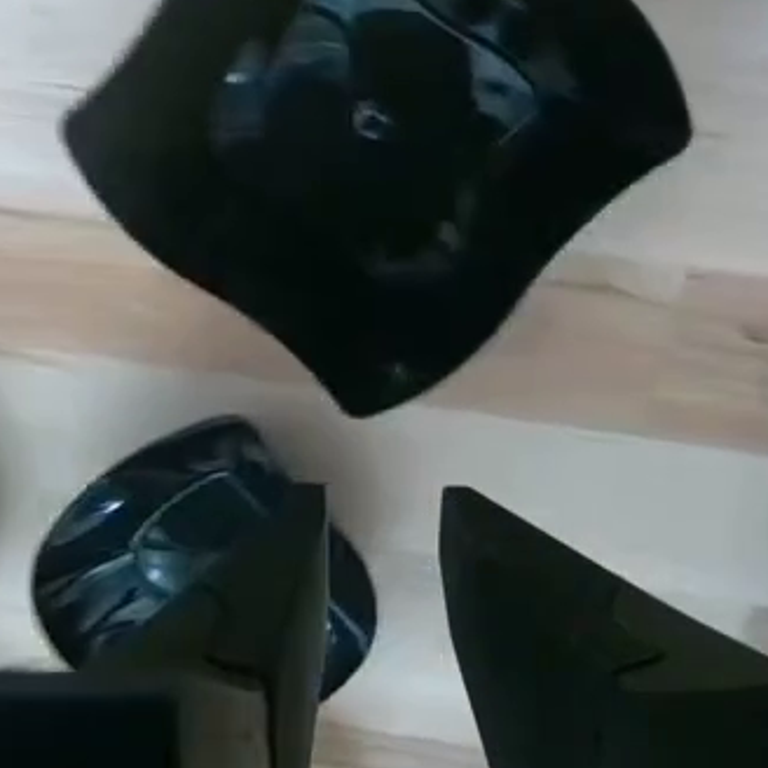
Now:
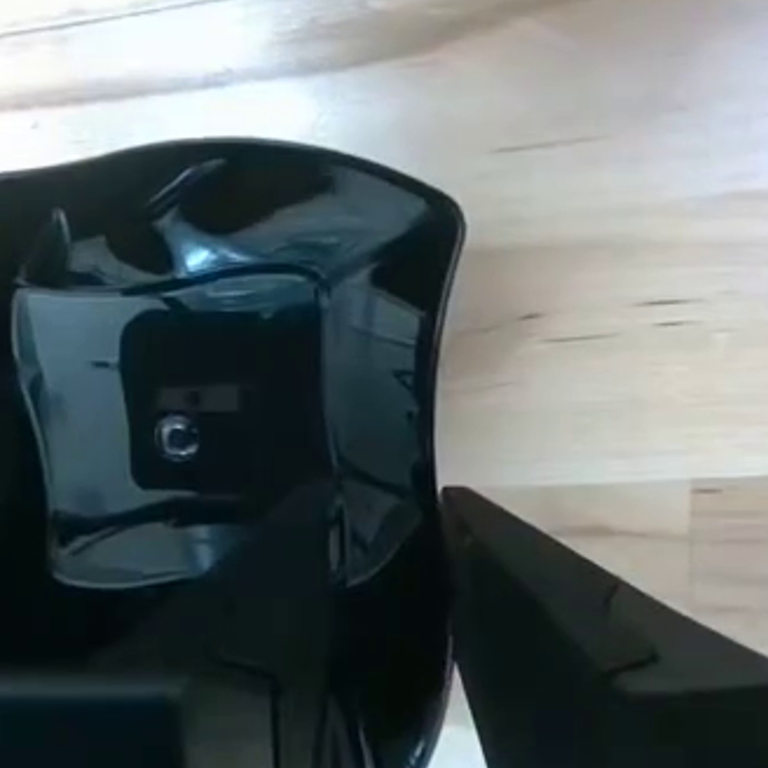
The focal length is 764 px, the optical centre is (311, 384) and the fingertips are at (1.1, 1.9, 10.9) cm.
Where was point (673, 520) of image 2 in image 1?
[662, 293]
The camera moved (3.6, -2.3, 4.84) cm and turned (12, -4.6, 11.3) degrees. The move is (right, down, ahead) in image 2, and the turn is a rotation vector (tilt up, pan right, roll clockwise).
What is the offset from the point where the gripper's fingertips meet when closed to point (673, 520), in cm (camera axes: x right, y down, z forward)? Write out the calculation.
Match in image 1: (662, 293)
Lens distortion: small
With the camera's turn undone = (662, 293) rotated by (-12, 4.6, -11.3) degrees = (724, 377)
Shift in y = 377 - 520 = -143 px
Pixels from centre = 377 - 384 = -7 px
Depth = (focal length * move down - pixels from centre * move ahead) / shift = (764 * (-2.3) - (-7) * 4.84) / (-143) = (-1757.2 - (-33.88)) / (-143) = -1723.32 / (-143) = 12.1 cm
Right of the camera = (x - centre x) * depth / focal length = (673 - 311) * 12.1 / 764 = 5.7 cm
Down from the camera = (y - centre y) * depth / focal length = (520 - 384) * 12.1 / 764 = 2.2 cm
From the fingertips = (right, down, depth) - fingertips = (5.7, 2.2, 12.1) - (1.1, 1.9, 10.9) = (4.6, 0.3, 1.2) cm
Between the fingers? maybe
